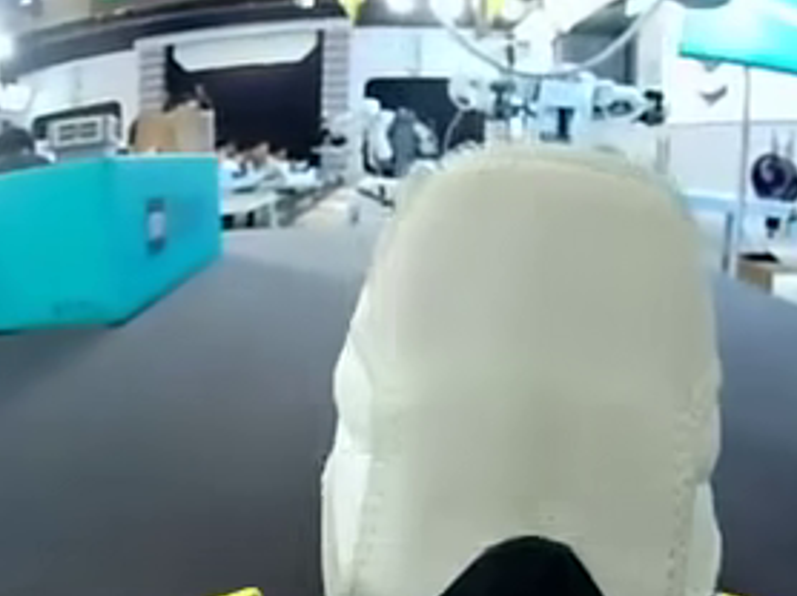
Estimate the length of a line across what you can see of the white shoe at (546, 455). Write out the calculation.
Real size ≈ 5.0 cm
Endpoints: (337, 443), (712, 466)
Size in the image = √((712 − 337)² + (466 − 443)²) = 376 px
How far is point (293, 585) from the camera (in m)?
0.171
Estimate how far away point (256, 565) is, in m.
0.179
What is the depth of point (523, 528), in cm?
7.3
